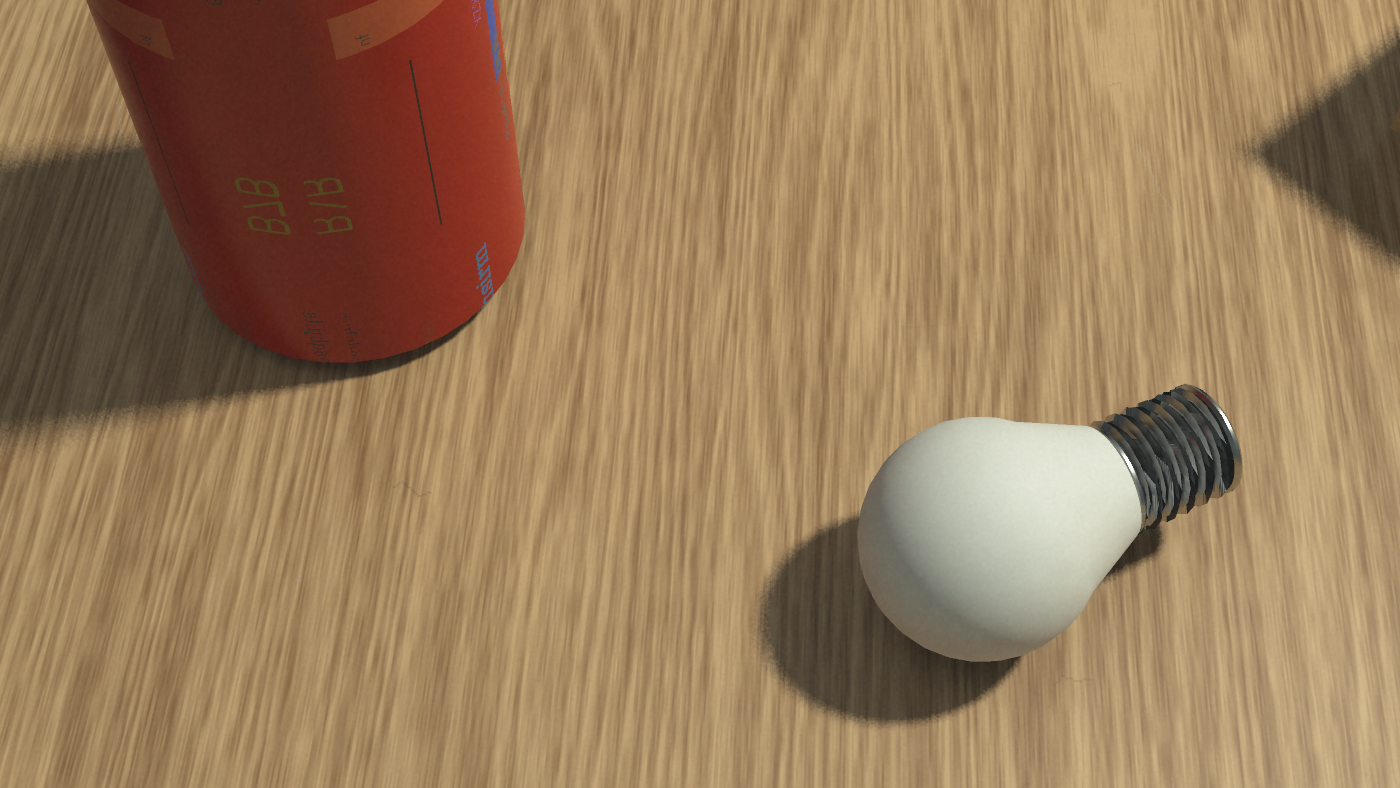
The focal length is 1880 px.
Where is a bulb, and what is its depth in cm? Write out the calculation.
Position in the image: (1030, 517)
Endpoints: (859, 557), (1201, 505)
Apparent size = √((1201 - 859)² + (557 - 505)²) = 346 px
True size ≈ 7.4 cm
Distance = focal length · true size / apparent size = 1880 · 7.4 / 346 = 40.2 cm
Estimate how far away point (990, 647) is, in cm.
37.7
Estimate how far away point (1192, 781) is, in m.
0.389
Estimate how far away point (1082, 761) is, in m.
0.391
